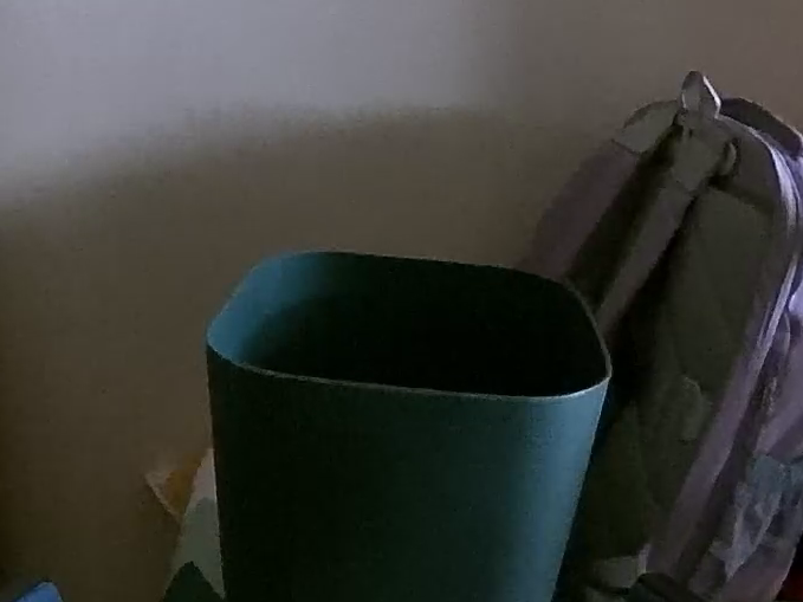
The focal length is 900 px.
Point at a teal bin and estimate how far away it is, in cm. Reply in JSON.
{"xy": [403, 418], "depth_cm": 43.1}
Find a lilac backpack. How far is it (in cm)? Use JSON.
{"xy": [739, 290], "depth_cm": 58.8}
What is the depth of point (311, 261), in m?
0.631
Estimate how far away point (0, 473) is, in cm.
97.8
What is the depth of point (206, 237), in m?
0.874
